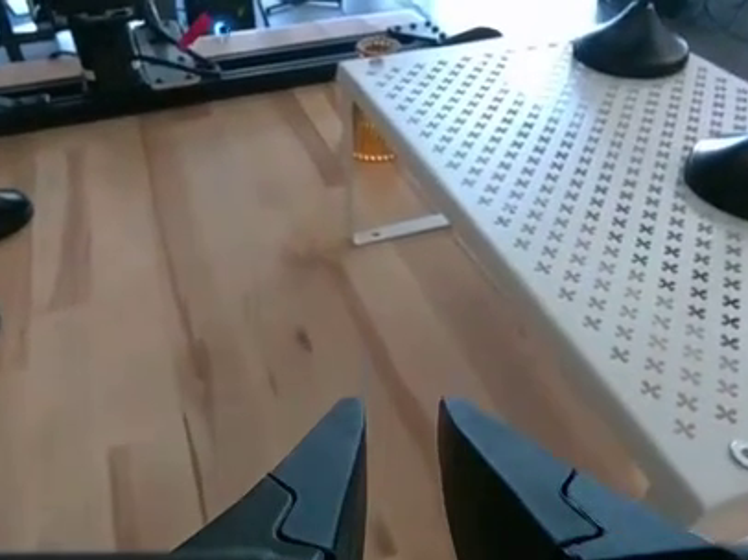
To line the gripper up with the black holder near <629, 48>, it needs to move 150 mm to the right.
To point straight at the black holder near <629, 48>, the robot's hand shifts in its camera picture up.
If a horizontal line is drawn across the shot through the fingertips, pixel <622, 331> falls above it.
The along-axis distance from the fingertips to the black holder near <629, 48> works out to 293 mm.
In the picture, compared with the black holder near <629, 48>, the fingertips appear lower.
